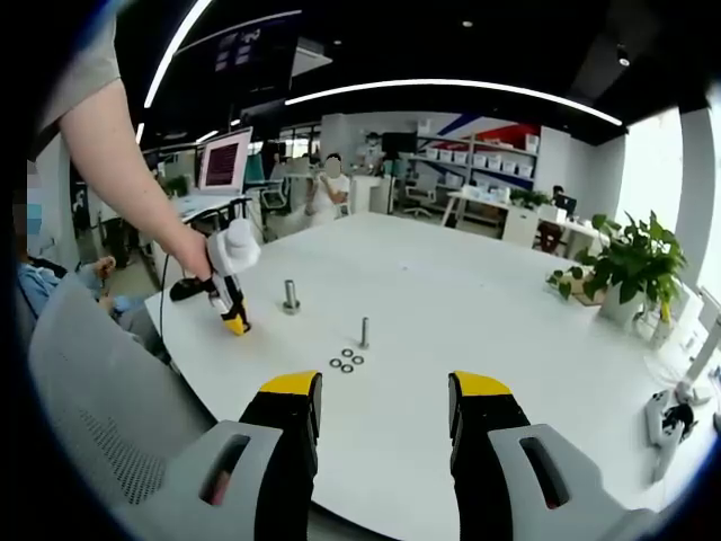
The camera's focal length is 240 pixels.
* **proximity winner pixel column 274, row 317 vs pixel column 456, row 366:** pixel column 456, row 366
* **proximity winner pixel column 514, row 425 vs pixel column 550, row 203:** pixel column 514, row 425
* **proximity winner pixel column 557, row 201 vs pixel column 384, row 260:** pixel column 384, row 260
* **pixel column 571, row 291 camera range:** 0.53 m
